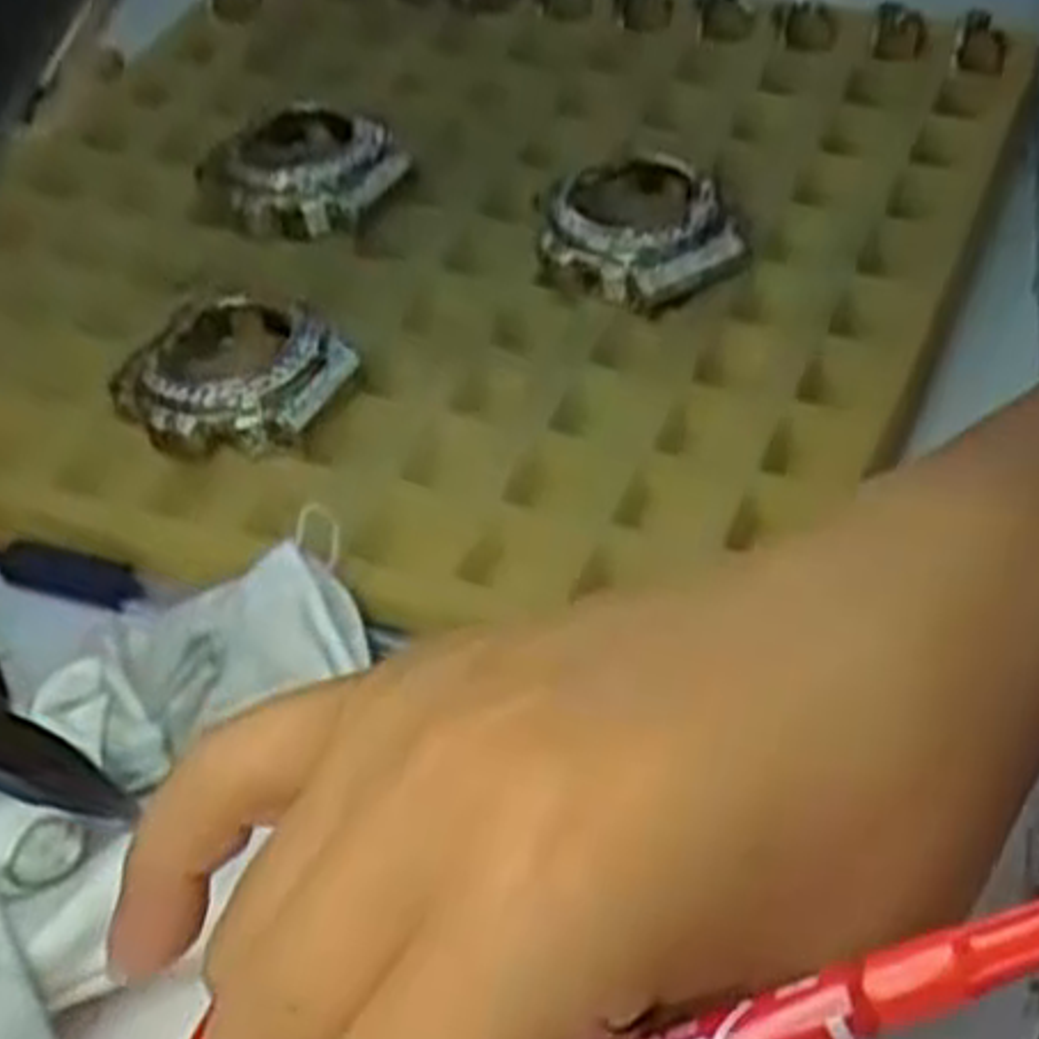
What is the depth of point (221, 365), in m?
0.355
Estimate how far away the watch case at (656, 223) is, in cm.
39.0
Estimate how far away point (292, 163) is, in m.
0.411
